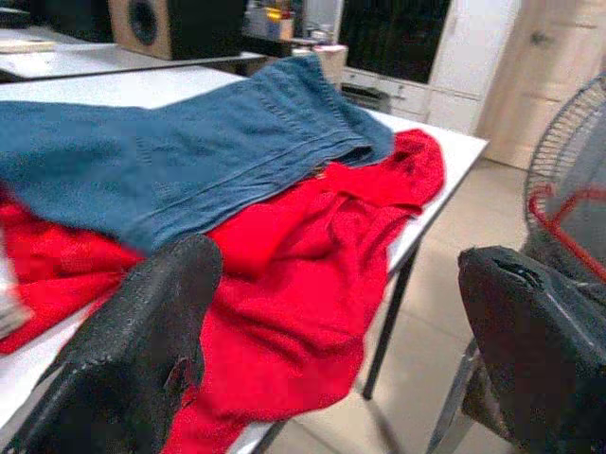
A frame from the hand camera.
Quick one: depth of the red garment at pixel (284,284)?
about 24.4 centimeters

Depth check: which is nearer the camera, the jeans at pixel (142,142) or the surface at (118,238)?
the surface at (118,238)

Camera-to-surface at (276,178) range?
about 35.9 centimeters

What's the distance from my viewpoint to the surface at (72,348)?
about 5.7 centimeters

Find the distance between the red garment at pixel (284,284) and the surface at (72,348).
about 18.9 centimeters

Estimate the real-world distance between the surface at (238,184) and the jeans at pixel (142,142).
about 8.2 centimeters

